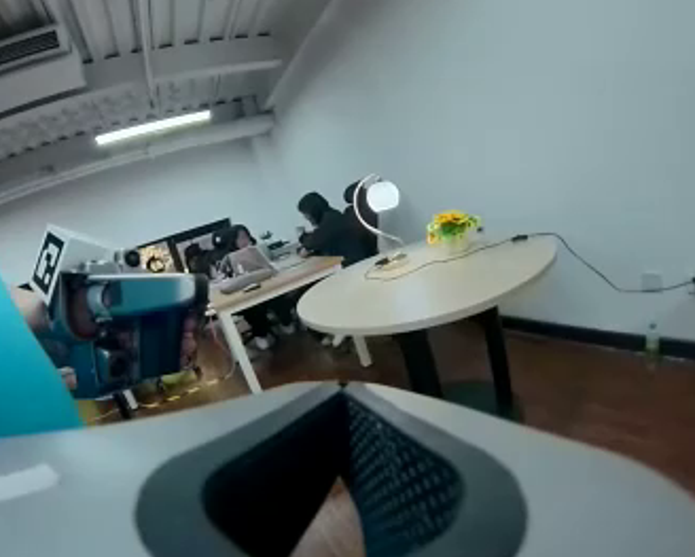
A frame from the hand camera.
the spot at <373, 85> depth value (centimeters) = 221.2
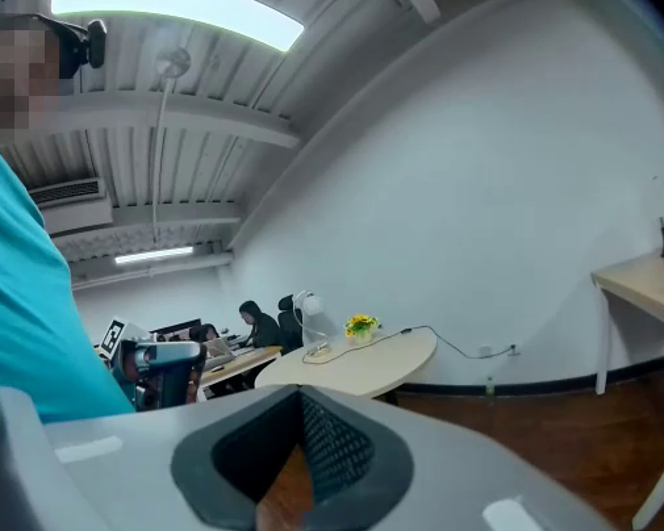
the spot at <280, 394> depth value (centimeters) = 9.0
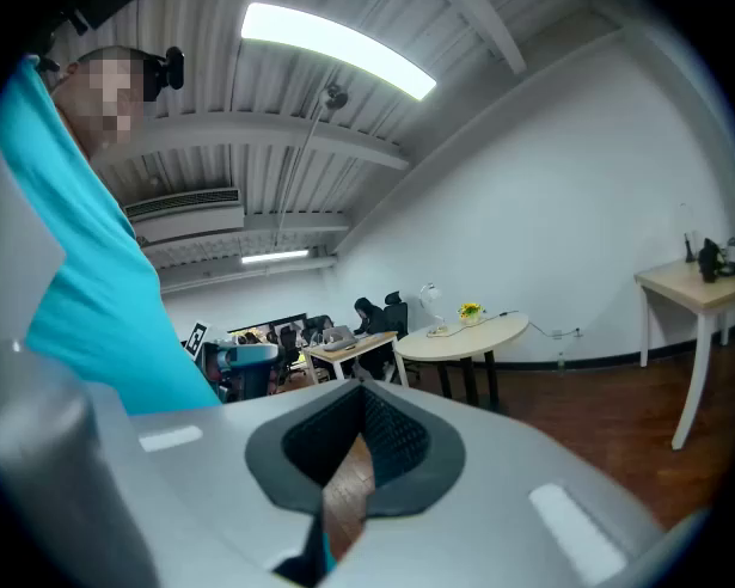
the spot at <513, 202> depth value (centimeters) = 137.5
